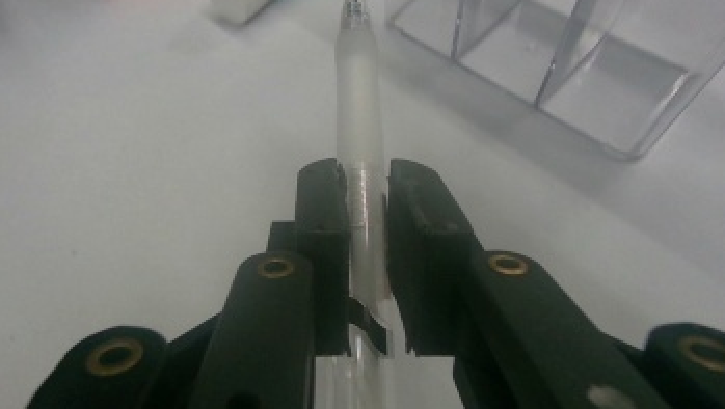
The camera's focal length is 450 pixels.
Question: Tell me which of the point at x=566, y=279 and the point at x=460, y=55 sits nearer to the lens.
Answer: point at x=566, y=279

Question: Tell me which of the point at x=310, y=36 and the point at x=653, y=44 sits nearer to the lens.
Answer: point at x=653, y=44

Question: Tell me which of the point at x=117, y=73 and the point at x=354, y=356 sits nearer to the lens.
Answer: point at x=354, y=356

